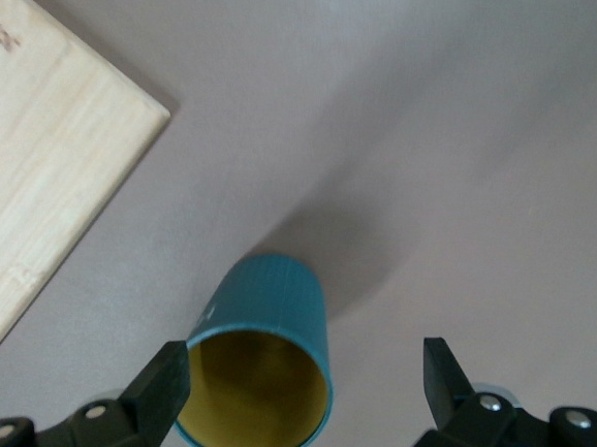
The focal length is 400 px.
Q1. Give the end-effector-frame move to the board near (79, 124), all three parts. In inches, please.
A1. left 5.6 in / up 3.8 in / forward 3.5 in

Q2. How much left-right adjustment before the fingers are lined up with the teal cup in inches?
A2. left 1.6 in

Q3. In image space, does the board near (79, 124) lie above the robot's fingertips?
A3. yes

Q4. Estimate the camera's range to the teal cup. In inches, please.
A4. 11.2 in

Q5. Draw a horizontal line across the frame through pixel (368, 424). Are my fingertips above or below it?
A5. above

